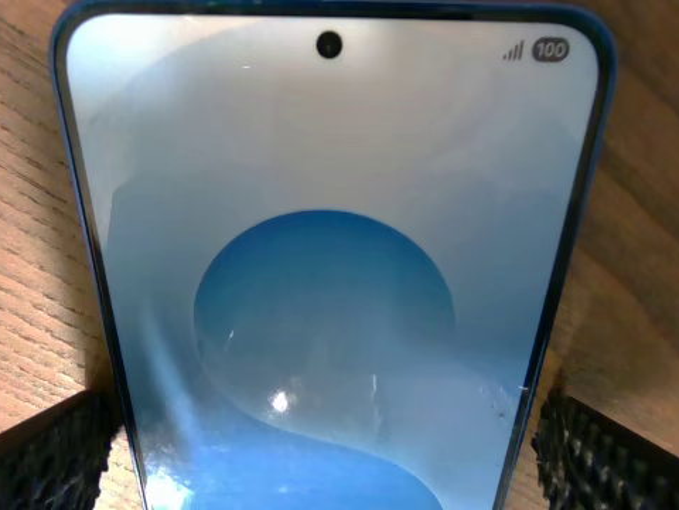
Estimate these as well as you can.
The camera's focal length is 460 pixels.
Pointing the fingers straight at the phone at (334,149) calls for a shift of 0.2cm to the right and 5.7cm up.
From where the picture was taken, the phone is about 6.6cm away.
